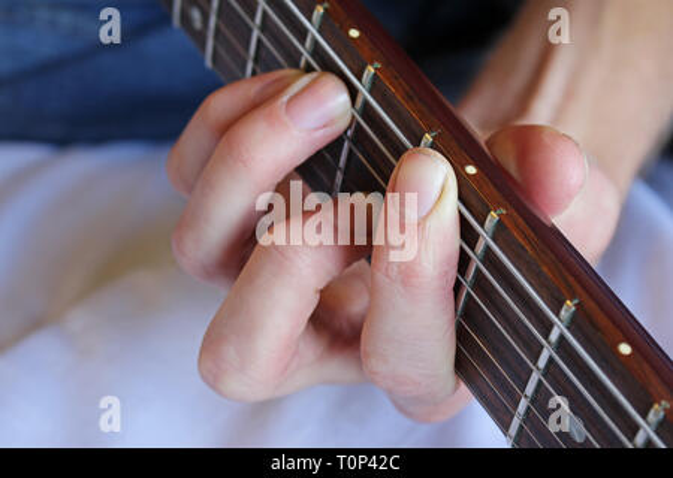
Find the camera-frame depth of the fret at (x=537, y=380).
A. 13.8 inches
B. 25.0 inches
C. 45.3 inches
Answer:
A
